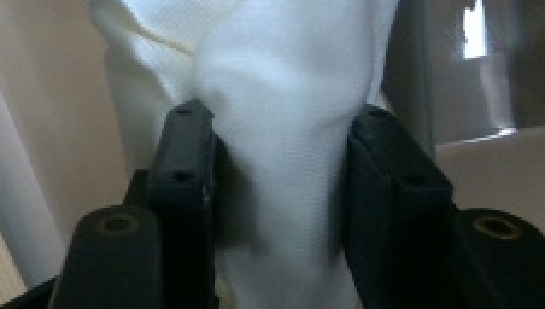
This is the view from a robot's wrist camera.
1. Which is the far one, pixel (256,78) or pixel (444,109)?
pixel (444,109)
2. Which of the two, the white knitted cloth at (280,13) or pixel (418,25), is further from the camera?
pixel (418,25)
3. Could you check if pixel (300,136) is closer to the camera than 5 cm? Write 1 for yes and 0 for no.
0
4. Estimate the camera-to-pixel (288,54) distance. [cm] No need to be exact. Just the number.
8
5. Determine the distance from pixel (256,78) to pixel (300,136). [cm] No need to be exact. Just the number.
1
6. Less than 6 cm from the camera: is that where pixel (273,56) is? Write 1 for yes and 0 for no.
0
